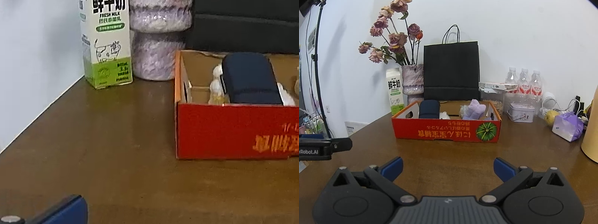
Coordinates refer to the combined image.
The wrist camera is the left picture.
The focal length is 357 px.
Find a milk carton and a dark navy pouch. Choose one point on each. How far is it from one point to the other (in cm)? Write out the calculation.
Milk carton: at (103, 20), depth ≈ 57.6 cm
Dark navy pouch: at (248, 78), depth ≈ 46.0 cm
Difference across the image ≈ 25.2 cm
Depth difference = 57.6 - 46.0 = 11.6 cm
Distance = √(difference across the image² + depth difference²) = √(25.2² + 11.6²) = 27.7 cm
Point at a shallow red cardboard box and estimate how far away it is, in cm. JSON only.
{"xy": [298, 133], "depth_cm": 40.1}
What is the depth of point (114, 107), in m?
0.545
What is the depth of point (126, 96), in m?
0.585
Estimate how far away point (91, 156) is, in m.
0.411
